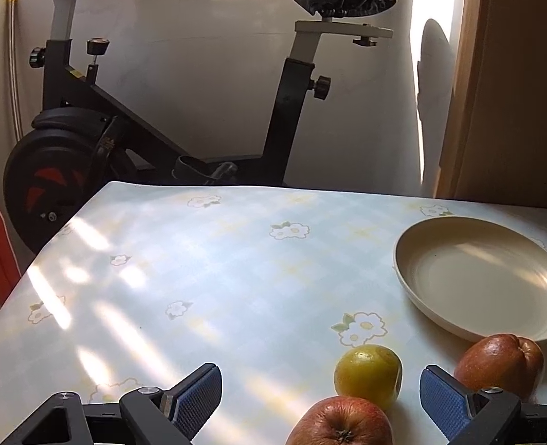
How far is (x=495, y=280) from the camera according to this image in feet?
1.132

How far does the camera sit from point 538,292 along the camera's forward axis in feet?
1.058

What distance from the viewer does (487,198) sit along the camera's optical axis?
535mm

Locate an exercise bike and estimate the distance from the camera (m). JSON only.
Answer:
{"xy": [85, 137], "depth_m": 0.842}

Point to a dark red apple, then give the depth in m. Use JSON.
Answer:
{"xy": [502, 361], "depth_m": 0.201}

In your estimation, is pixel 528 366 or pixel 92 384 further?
pixel 92 384

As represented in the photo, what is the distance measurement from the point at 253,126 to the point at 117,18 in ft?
1.804

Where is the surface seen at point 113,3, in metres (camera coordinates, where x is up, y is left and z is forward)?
(0.660, 0.488, 0.936)

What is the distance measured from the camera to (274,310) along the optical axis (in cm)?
32.7

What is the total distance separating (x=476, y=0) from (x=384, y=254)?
1.232ft

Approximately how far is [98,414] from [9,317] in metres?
0.335

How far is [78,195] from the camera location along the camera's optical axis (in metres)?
0.908

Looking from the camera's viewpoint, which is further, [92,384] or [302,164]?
[302,164]

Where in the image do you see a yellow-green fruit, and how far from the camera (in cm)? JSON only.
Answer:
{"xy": [368, 370], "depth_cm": 22.0}

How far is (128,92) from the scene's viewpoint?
107.5 cm

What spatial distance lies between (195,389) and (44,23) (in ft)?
4.303

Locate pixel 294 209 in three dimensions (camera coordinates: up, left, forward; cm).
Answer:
(1.6, -2.6, 48.0)

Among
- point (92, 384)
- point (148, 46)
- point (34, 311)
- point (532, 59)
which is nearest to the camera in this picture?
point (92, 384)

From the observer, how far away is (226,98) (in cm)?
107.8

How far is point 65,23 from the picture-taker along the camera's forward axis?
0.714 m
